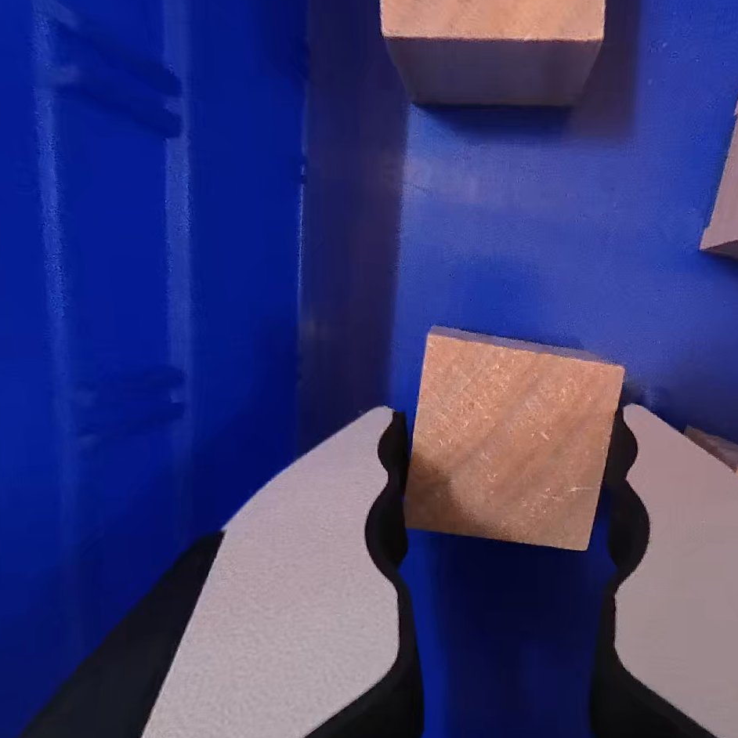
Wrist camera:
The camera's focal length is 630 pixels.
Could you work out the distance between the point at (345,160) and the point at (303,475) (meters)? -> Roughly 0.084 m.
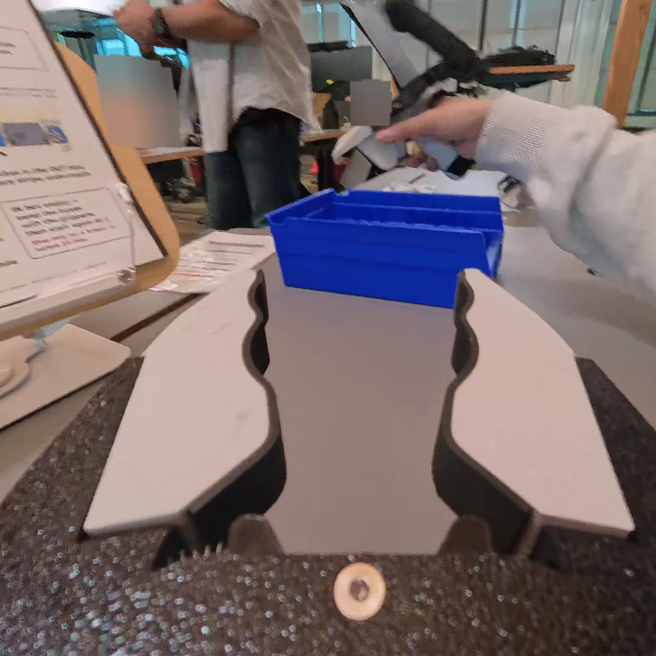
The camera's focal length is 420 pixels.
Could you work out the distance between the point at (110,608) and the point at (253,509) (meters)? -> Roughly 0.026 m.
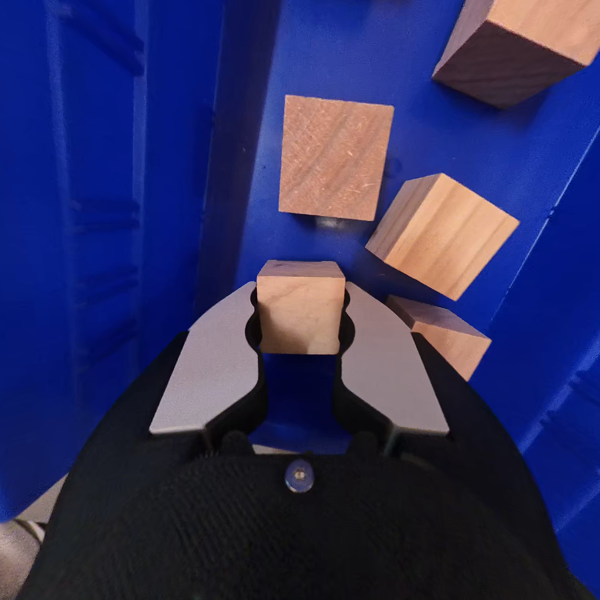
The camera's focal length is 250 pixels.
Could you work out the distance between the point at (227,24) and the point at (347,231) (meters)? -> Roughly 0.105 m.
